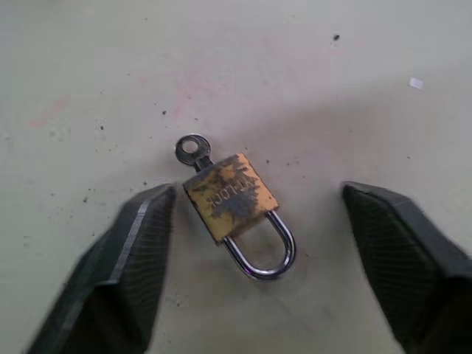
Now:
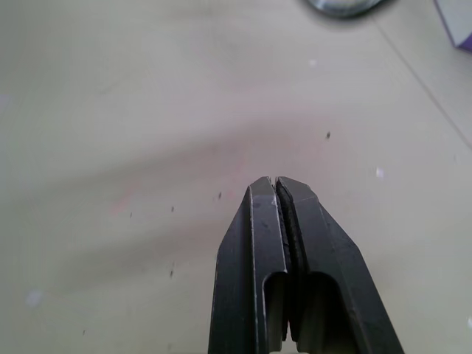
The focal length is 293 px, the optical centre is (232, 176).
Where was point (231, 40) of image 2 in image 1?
out of view
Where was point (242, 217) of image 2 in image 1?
on the gripper
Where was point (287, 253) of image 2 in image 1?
on the gripper
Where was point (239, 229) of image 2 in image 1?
on the gripper
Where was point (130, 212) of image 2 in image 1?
[65, 125]
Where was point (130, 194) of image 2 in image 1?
[70, 106]
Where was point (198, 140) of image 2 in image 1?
[159, 45]
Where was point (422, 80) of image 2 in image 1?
out of view
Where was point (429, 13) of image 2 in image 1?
out of view
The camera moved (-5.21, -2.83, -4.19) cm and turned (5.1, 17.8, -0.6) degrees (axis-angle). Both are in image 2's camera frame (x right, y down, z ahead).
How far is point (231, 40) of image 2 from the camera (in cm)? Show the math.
Same point in image 1: out of view, so can't triangulate
Estimated depth ≈ 20.3 cm
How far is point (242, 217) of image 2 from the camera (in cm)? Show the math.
Same point in image 1: it moves with the camera, so can't triangulate
Estimated depth ≈ 7.3 cm
